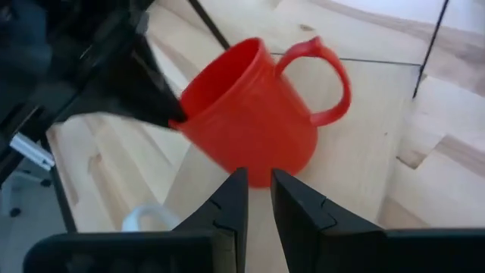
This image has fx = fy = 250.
- the handle at pixel (304, 48) side relative to gripper (left/right): right
- finger alignment to the red mug at pixel (251, 124): left: 5mm and up: 8mm
- viewer distance to the handle at pixel (304, 48): 139mm
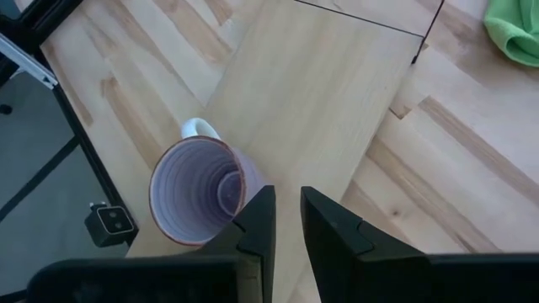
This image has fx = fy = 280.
- the cup at pixel (206, 181) side relative to gripper (left/right): left
- viewer distance to the handle at pixel (195, 127): 256mm
